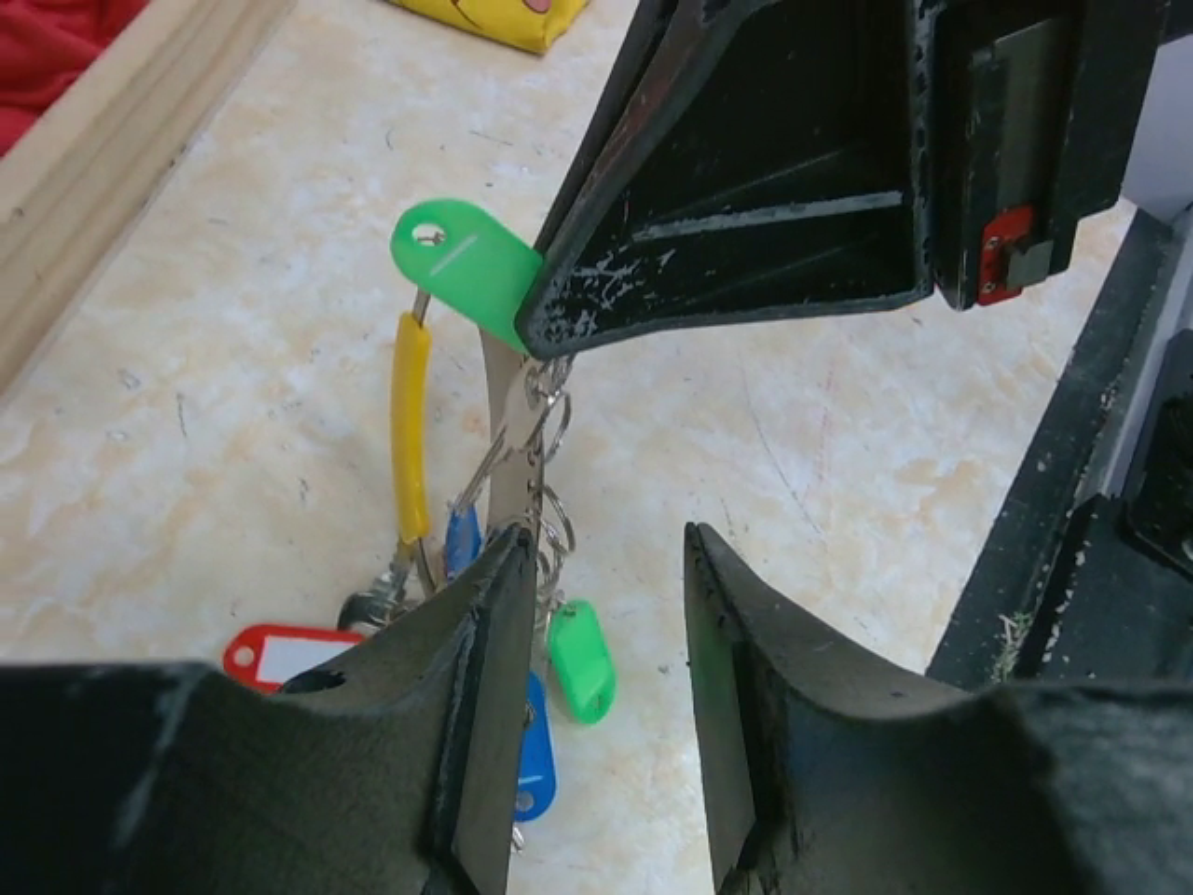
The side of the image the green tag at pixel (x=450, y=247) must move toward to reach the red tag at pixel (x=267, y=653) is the left.
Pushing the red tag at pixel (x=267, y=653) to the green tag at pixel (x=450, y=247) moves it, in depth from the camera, closer
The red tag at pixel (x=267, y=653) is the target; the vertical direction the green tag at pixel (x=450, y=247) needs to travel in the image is down.
